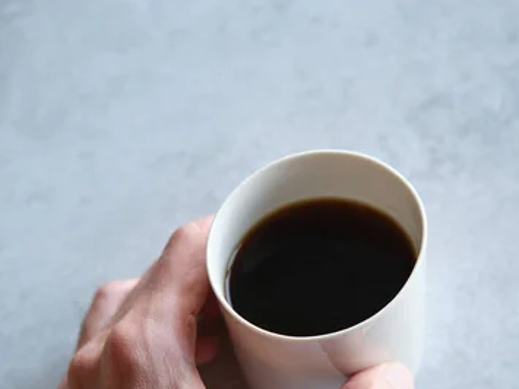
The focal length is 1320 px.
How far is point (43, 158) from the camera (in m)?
0.624
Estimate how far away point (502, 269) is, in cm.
56.1
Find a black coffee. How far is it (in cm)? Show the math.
Pixel: (319, 266)
Endpoints: (227, 290), (411, 244)
Size in the image = √((411 - 227)² + (290 - 244)²) = 190 px
Physical size ≈ 7.2 cm
Distance from the camera = focal length × physical size / size in the image = 1320 × 7.2 / 190 = 50.0 cm
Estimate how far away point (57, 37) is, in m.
0.667
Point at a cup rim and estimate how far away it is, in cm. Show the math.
Pixel: (342, 331)
Endpoints: (214, 293), (418, 196)
Size in the image = √((418 - 214)² + (293 - 196)²) = 226 px
Physical size ≈ 7.9 cm
Distance from the camera = focal length × physical size / size in the image = 1320 × 7.9 / 226 = 46.1 cm
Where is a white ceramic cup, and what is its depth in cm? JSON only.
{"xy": [341, 350], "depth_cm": 45.2}
